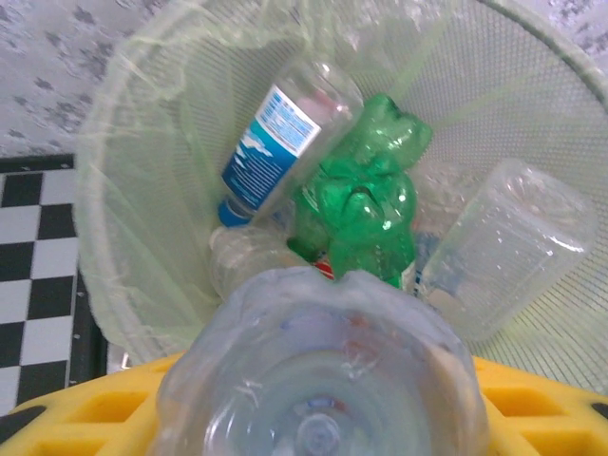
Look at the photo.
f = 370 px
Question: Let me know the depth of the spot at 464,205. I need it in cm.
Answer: 26 cm.

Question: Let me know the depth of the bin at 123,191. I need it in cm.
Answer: 15 cm.

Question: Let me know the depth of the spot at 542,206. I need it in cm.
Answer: 19 cm.

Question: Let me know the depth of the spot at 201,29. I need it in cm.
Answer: 19 cm.

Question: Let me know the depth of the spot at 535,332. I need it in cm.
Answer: 22 cm.

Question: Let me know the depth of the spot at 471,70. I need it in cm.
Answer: 24 cm.

